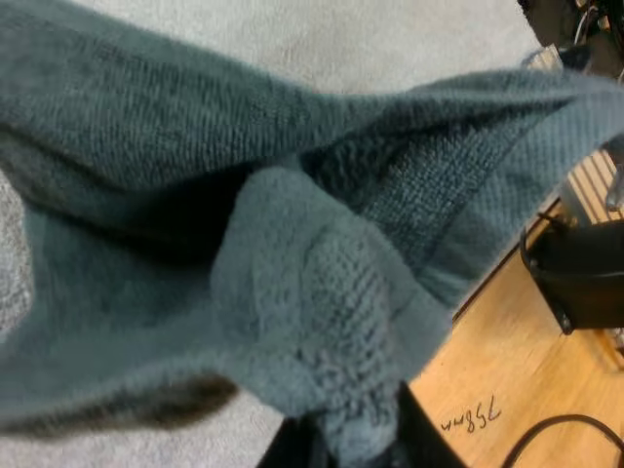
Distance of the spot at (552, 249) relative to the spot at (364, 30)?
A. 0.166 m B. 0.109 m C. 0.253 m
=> C
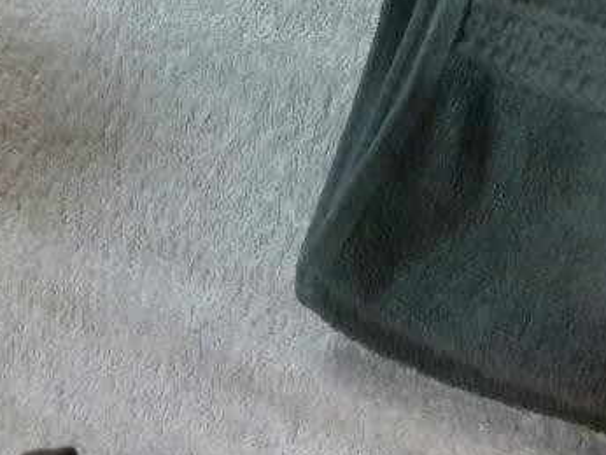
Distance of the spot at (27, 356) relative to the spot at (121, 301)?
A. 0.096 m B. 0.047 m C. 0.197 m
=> B
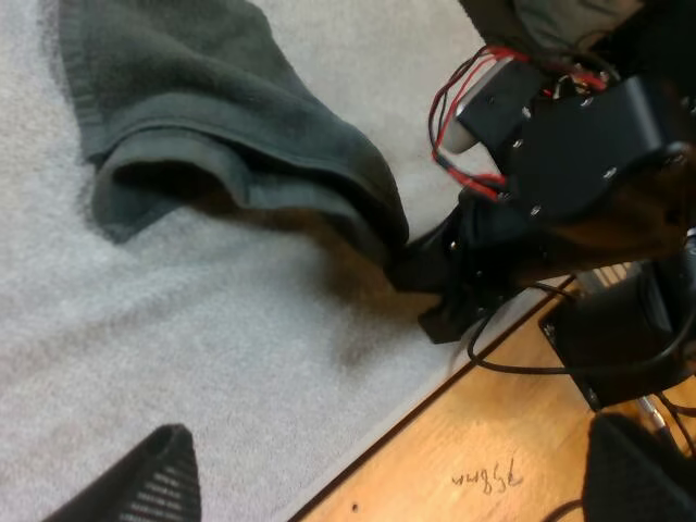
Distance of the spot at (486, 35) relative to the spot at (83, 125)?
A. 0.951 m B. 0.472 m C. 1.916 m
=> A
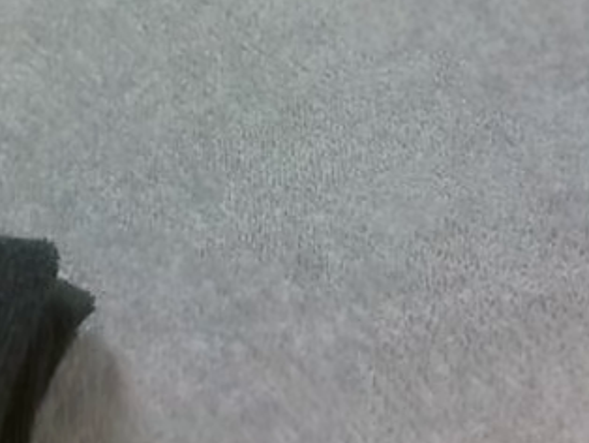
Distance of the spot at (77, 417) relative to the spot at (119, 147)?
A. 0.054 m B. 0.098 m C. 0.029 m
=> B
